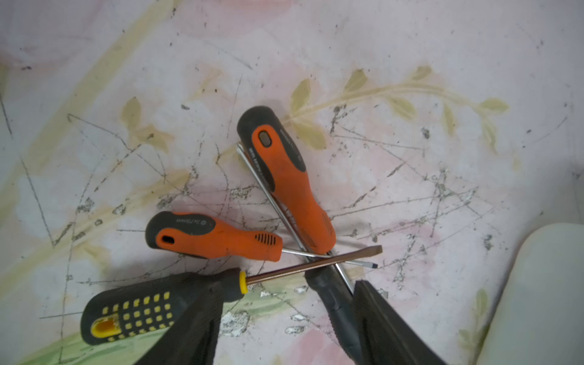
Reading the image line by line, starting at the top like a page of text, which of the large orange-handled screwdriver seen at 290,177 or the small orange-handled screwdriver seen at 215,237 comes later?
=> the small orange-handled screwdriver
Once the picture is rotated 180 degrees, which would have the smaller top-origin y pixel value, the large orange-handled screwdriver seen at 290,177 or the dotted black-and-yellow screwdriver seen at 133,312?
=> the dotted black-and-yellow screwdriver
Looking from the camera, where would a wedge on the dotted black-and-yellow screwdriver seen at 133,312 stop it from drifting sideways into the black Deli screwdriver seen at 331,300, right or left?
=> right
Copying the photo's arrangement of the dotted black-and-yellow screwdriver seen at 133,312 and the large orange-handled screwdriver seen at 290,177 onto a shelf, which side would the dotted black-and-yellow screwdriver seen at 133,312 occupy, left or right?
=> left
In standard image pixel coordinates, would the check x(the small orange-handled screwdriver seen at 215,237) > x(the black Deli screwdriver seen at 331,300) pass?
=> no
